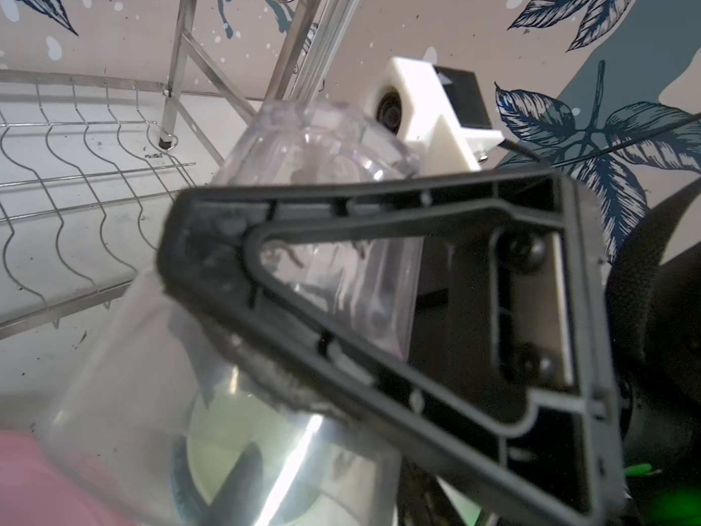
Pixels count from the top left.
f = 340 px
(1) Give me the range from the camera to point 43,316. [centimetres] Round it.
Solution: 27
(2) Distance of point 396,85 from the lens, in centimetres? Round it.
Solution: 14
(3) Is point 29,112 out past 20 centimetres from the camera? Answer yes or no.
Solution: yes
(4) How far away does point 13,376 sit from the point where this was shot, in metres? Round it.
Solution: 0.24
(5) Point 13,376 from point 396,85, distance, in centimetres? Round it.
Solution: 33
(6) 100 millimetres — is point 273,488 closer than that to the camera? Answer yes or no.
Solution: yes
